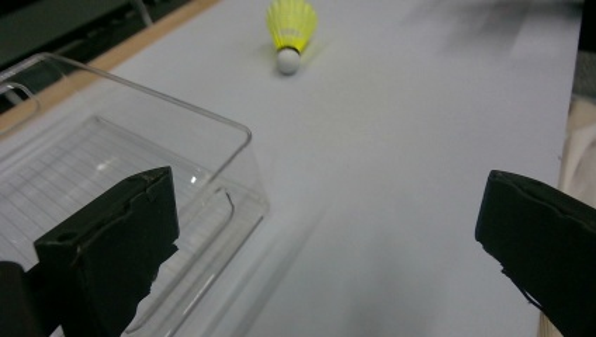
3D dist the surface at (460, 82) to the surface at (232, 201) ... 26.7 cm
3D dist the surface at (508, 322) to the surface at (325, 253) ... 11.2 cm
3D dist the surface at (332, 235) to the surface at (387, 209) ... 4.6 cm
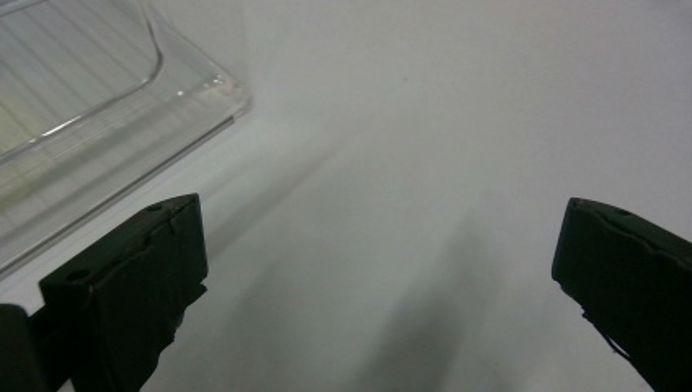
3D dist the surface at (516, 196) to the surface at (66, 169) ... 16.9 cm
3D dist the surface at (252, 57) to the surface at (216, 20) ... 3.0 cm
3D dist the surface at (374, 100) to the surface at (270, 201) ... 6.7 cm
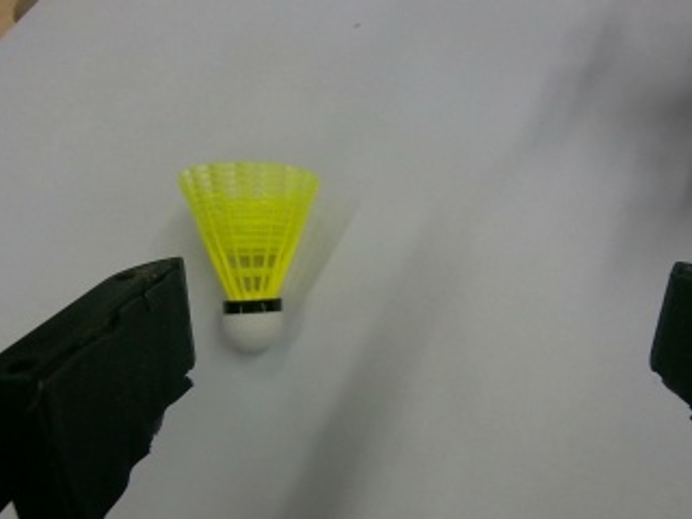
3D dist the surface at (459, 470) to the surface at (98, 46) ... 30.6 cm
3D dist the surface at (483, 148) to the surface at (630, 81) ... 10.9 cm
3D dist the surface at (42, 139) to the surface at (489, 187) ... 24.5 cm
